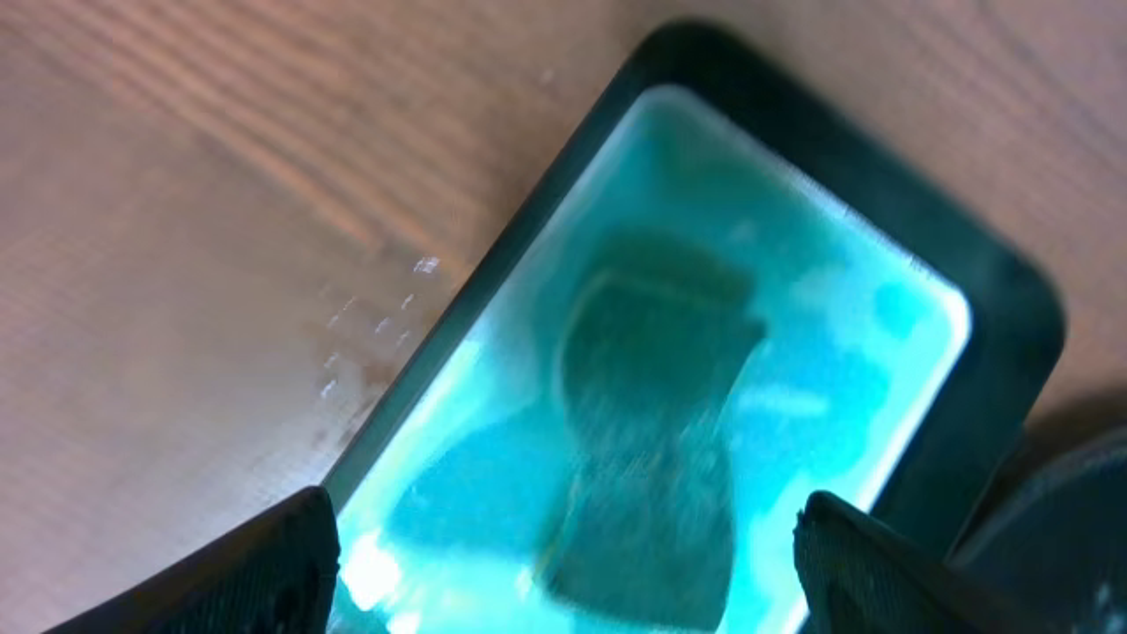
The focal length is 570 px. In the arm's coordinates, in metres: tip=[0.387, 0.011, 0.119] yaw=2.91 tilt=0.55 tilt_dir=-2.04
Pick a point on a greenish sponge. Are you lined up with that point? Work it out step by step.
Greenish sponge: pixel (655, 423)
Spot straight below the gripper: (519, 431)
Offset right in the image ~ 0.044 m
Offset up in the image ~ 0.005 m
Image right, in the arm's axes = (cos(yaw), sin(yaw)) = (cos(2.91), sin(2.91)) = (-0.973, 0.230)
Image up, in the arm's axes = (-sin(yaw), cos(yaw)) = (-0.230, -0.973)
Move = offset right * image right + offset up * image up = 0.044 * (-0.973, 0.230) + 0.005 * (-0.230, -0.973) = (-0.044, 0.005) m
Target = tip + move = (0.387, 0.011) + (-0.044, 0.005) = (0.343, 0.016) m
Distance to move = sqrt((-0.044)**2 + 0.005**2) = 0.044 m
Lined up (within 0.02 m)? 0.044 >= 0.02, so no
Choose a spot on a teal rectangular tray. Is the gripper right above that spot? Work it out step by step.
Teal rectangular tray: pixel (846, 302)
Spot straight below the gripper: (519, 431)
Offset right in the image ~ 0.133 m
Offset up in the image ~ 0.051 m
Image right, in the arm's axes = (cos(yaw), sin(yaw)) = (cos(2.91), sin(2.91)) = (-0.973, 0.230)
Image up, in the arm's axes = (-sin(yaw), cos(yaw)) = (-0.230, -0.973)
Move = offset right * image right + offset up * image up = 0.133 * (-0.973, 0.230) + 0.051 * (-0.230, -0.973) = (-0.141, -0.019) m
Target = tip + move = (0.387, 0.011) + (-0.141, -0.019) = (0.246, -0.008) m
Distance to move = sqrt((-0.141)**2 + (-0.019)**2) = 0.142 m
Lined up (within 0.02 m)? 0.142 >= 0.02, so no
